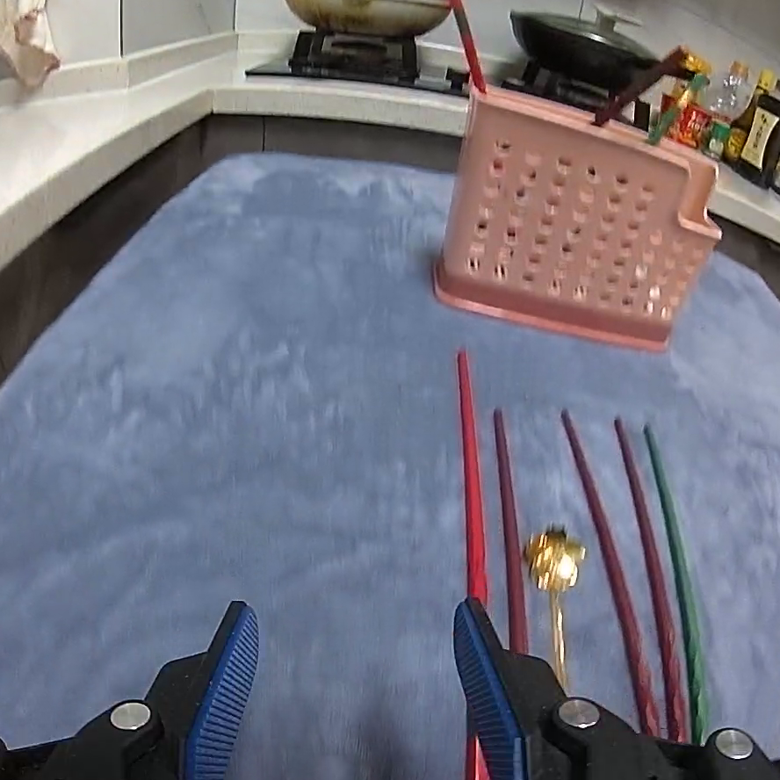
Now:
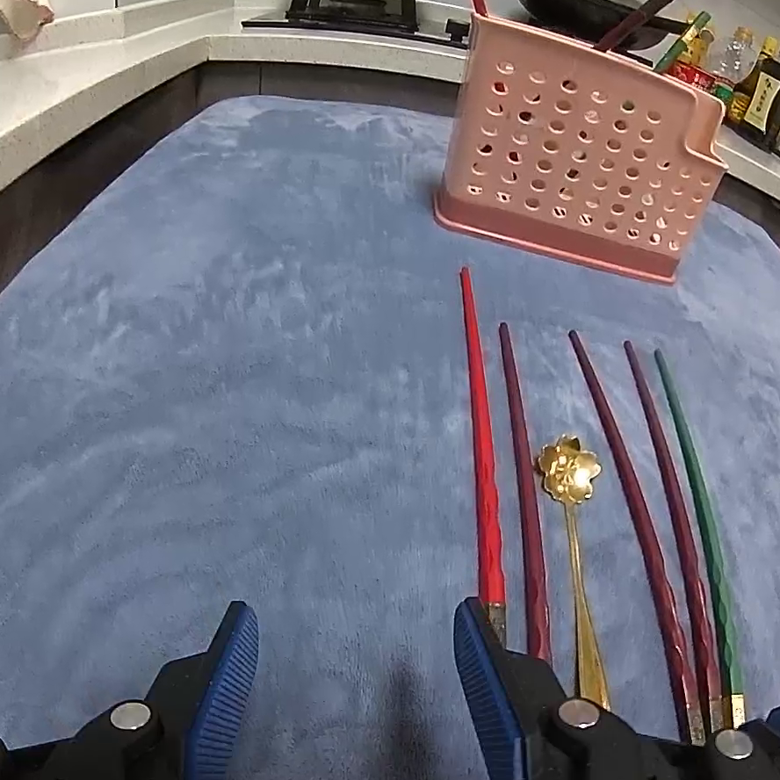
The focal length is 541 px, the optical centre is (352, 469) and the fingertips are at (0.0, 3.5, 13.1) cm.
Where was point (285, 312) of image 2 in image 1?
[290, 401]
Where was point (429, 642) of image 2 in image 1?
[423, 721]
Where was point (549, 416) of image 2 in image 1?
[538, 503]
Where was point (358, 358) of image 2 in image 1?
[360, 449]
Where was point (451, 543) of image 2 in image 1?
[443, 630]
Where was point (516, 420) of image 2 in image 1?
[506, 507]
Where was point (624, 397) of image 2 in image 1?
[612, 477]
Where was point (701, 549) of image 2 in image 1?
[679, 625]
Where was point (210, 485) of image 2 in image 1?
[224, 578]
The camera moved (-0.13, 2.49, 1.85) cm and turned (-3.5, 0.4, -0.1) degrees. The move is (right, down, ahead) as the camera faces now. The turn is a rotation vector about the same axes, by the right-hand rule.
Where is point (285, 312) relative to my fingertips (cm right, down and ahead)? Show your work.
Match in image 1: (290, 401)
Lens distortion: too large to triangulate
Depth by eye ≈ 25.8 cm
Right of the camera ≈ -3.4 cm
Down from the camera ≈ -7.8 cm
Offset = (right, down, depth) - fingertips = (-3.4, -7.8, 25.8) - (0.0, 3.5, 13.1) = (-3.4, -11.3, 12.7) cm
Is that point where the fingertips would close? no
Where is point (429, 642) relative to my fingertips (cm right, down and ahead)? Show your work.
Match in image 1: (423, 721)
Lens distortion: too large to triangulate
Depth by eye ≈ 17.0 cm
Right of the camera ≈ 2.5 cm
Down from the camera ≈ 5.7 cm
Offset = (right, down, depth) - fingertips = (2.5, 5.7, 17.0) - (0.0, 3.5, 13.1) = (2.5, 2.2, 3.9) cm
Is that point where the fingertips would close? no
